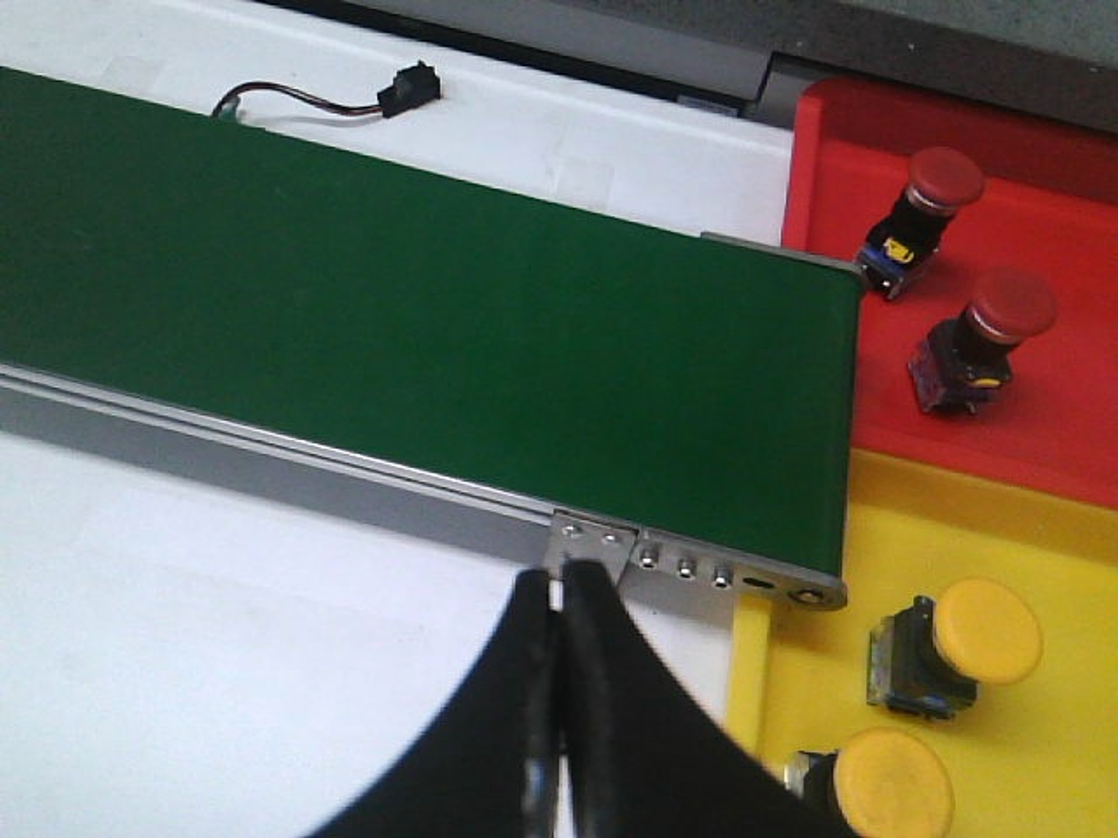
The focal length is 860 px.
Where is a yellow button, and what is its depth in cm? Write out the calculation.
Pixel: (895, 793)
Opposite edges: (834, 783), (949, 783)
Apparent size = 949 − 834 = 115 px
Real size ≈ 3.7 cm
Depth = focal length × real size / apparent size = 860 × 3.7 / 115 = 27.7 cm
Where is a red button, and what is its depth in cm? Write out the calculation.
Pixel: (945, 175)
Opposite edges: (908, 164), (983, 189)
Apparent size = √((983 − 908)² + (189 − 164)²) = 79 px
Real size ≈ 3.7 cm
Depth = focal length × real size / apparent size = 860 × 3.7 / 79 = 40.3 cm
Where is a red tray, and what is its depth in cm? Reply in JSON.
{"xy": [1045, 213], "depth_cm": 52.9}
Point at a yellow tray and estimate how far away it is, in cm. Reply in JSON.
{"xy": [1031, 755], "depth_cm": 35.9}
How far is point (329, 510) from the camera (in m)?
0.391
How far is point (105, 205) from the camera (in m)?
0.379
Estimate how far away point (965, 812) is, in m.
0.345
